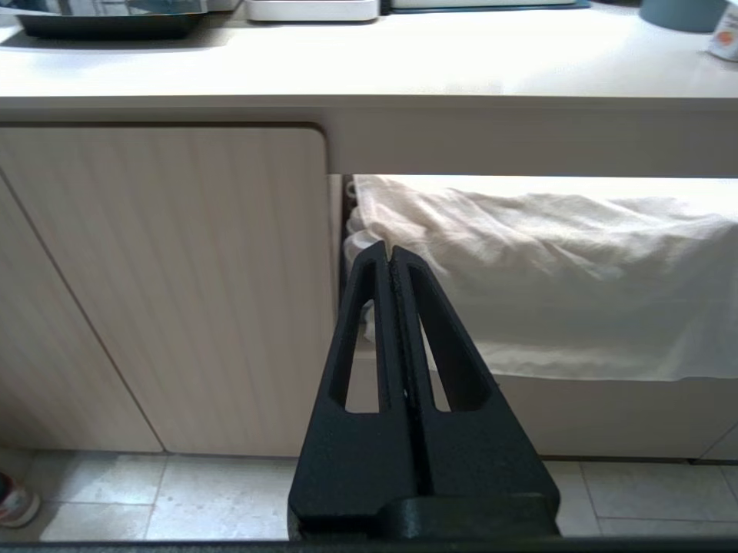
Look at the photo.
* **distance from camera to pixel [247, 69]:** 596mm
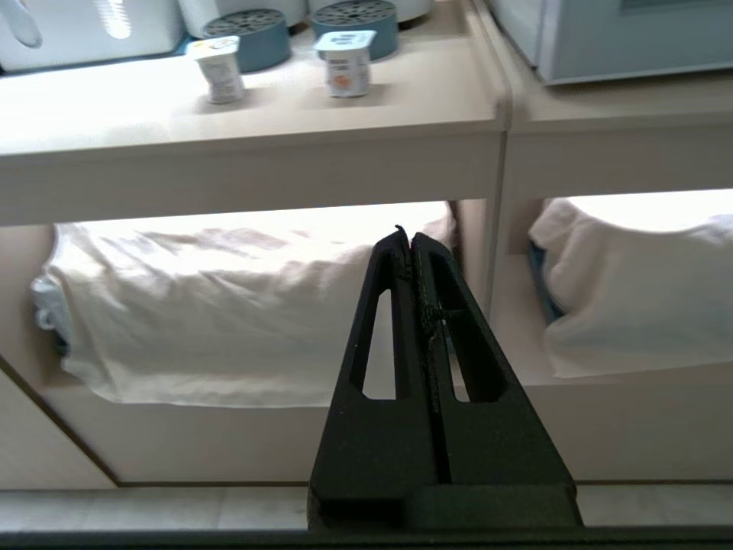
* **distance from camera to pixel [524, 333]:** 936mm
